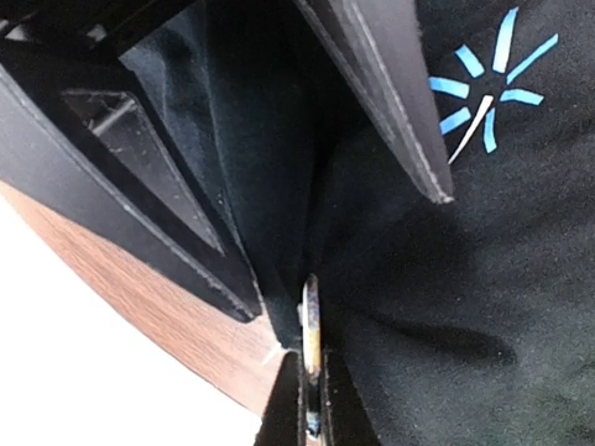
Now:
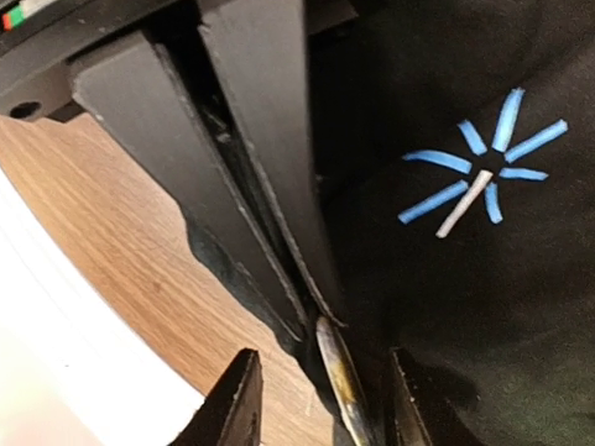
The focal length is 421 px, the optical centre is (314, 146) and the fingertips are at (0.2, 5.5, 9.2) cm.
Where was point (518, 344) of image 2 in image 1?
[525, 282]
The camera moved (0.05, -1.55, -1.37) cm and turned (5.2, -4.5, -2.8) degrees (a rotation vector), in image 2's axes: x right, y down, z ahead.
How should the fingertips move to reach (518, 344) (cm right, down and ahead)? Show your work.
Match in image 1: (525, 282)
Lens distortion: too large to triangulate
Depth ≈ 12.8 cm
Right of the camera ≈ 7.4 cm
Down from the camera ≈ 7.1 cm
Offset = (right, down, depth) - fingertips = (7.4, 7.1, 12.8) - (0.2, 5.5, 9.2) = (7.2, 1.6, 3.6) cm
Between the fingers? no
